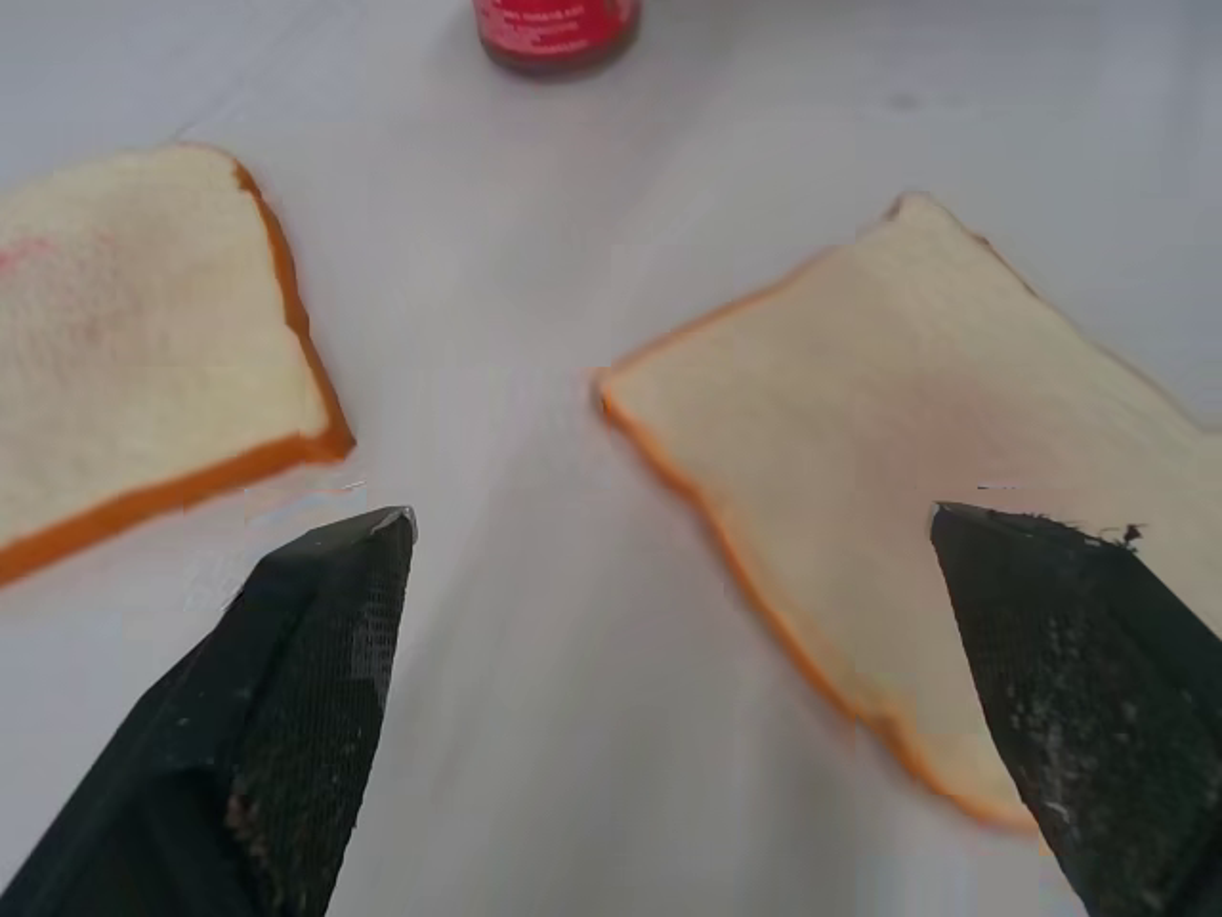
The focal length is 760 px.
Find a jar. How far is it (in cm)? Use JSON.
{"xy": [531, 37], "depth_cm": 24.1}
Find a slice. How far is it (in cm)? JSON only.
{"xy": [902, 377], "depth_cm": 18.7}
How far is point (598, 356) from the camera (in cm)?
20.0
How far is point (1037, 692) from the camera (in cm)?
7.7
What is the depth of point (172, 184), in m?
0.23
